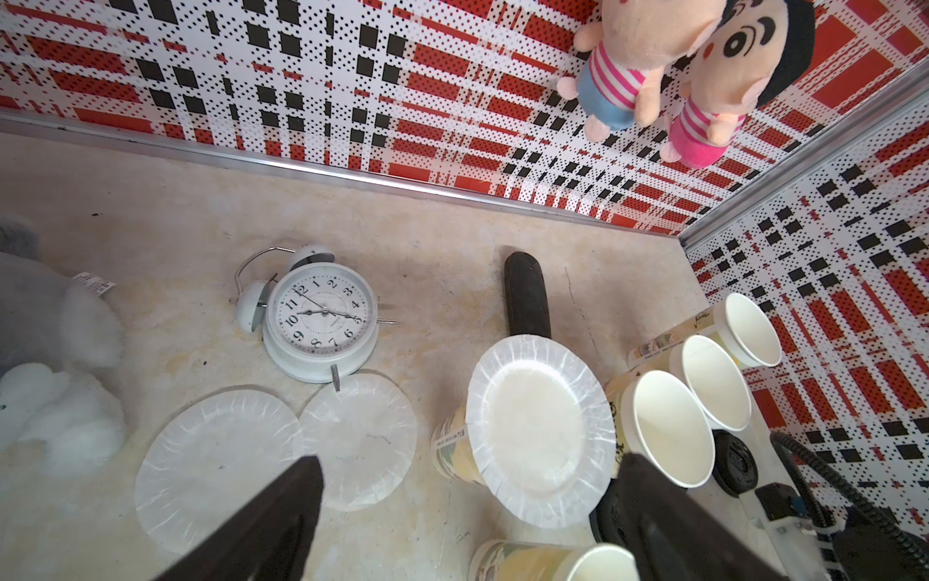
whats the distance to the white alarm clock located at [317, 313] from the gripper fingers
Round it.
11 inches
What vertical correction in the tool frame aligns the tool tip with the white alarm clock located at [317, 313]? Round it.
3 inches down
